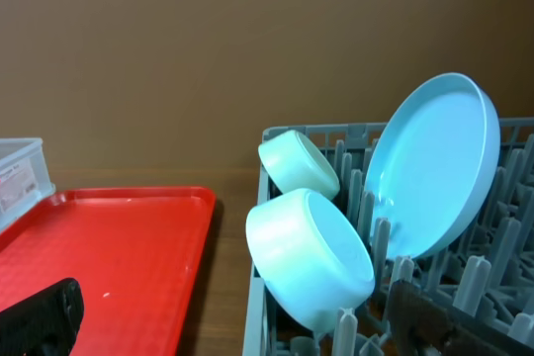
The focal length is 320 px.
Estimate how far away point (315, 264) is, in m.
0.218
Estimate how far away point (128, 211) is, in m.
0.513
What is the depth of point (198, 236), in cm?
43.5
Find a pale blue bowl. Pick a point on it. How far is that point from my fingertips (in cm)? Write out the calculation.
Where the fingertips would meet: at (234, 295), depth: about 9.5 cm
Pale blue bowl: at (437, 151), depth: about 31.6 cm
Forward = object depth - fingertip depth = 31.6 - 9.5 = 22.1 cm
Right of the fingertips: about 20.1 cm
Down from the fingertips: about -6.0 cm
Total distance = sqrt(forward^2 + right^2 + down^2) = sqrt(22.1^2 + 20.1^2 + (-6.0)^2) = 30.5 cm
